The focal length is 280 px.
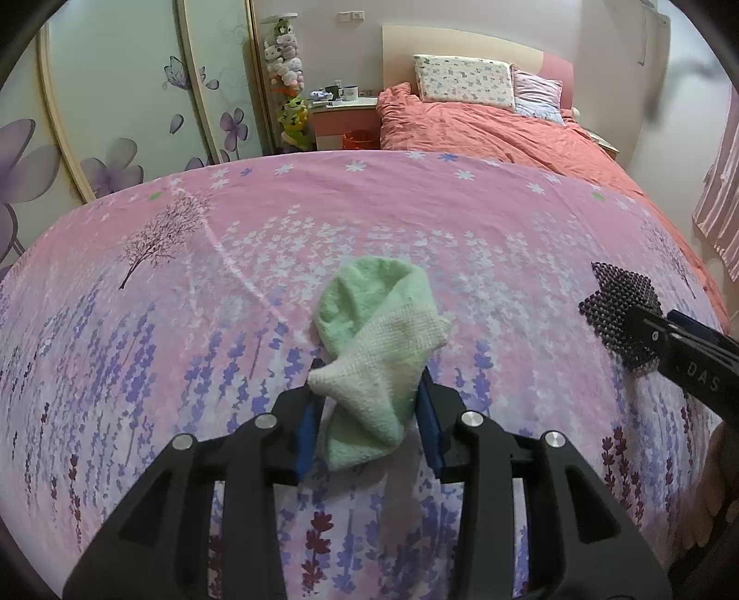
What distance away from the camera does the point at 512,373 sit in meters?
0.123

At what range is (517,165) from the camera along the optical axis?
0.271 m

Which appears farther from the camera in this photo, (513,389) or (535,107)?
(535,107)

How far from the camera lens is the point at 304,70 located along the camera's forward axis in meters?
1.426

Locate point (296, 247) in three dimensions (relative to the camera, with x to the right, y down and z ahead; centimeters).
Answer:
(-4.7, -3.6, 18.4)

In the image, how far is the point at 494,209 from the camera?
21.0cm

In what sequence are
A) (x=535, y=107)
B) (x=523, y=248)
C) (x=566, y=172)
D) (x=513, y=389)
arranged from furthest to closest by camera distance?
1. (x=535, y=107)
2. (x=566, y=172)
3. (x=523, y=248)
4. (x=513, y=389)

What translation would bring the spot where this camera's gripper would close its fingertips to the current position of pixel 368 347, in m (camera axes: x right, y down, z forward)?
(0.001, -0.019, -0.032)

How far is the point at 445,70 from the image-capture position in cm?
125.8

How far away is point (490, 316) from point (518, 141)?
1.303m

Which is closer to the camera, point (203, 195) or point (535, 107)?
point (203, 195)

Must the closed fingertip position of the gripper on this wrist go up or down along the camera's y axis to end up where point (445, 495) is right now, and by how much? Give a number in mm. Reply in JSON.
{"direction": "down", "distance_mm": 43}

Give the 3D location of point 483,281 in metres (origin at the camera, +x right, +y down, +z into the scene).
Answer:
(0.070, -0.012, 0.161)

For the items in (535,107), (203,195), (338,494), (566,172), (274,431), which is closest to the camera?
(274,431)

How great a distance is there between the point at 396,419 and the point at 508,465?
47mm

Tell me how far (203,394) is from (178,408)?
0.018 metres

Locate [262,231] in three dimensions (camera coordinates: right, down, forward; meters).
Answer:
(-0.078, -0.052, 0.197)

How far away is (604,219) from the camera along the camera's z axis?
0.213 m

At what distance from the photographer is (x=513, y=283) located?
15.9 cm

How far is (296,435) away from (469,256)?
149mm

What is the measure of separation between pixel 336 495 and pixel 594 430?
128 mm

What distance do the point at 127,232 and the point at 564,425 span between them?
0.403 metres

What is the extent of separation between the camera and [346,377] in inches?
3.60

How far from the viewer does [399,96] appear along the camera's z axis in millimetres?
1303

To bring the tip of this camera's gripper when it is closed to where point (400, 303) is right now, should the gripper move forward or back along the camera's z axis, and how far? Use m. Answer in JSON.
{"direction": "back", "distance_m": 0.020}

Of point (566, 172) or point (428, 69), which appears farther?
point (428, 69)

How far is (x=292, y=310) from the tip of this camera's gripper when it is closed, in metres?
0.055
